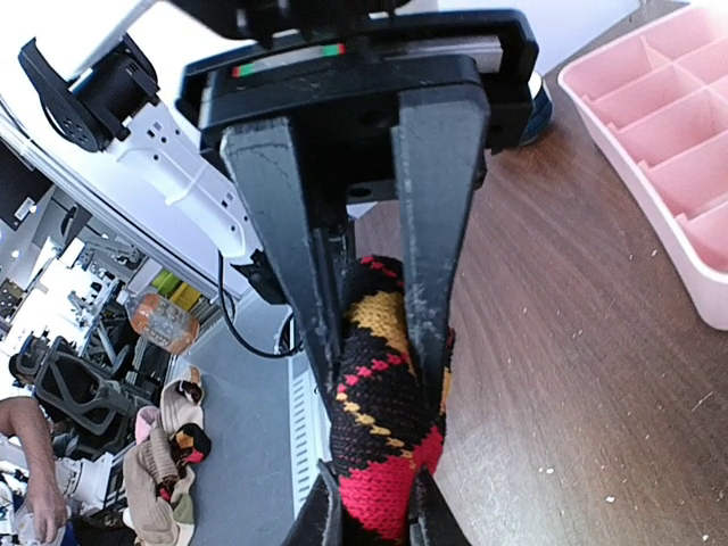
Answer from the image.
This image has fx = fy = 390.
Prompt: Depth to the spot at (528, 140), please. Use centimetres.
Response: 42.9 centimetres

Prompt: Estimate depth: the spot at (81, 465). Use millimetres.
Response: 665 millimetres

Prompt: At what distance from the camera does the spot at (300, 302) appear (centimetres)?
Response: 8.8 centimetres

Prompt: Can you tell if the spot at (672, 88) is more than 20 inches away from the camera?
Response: no

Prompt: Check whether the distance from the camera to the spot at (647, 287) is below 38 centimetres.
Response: yes

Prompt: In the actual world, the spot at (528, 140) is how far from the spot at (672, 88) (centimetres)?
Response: 19.2 centimetres

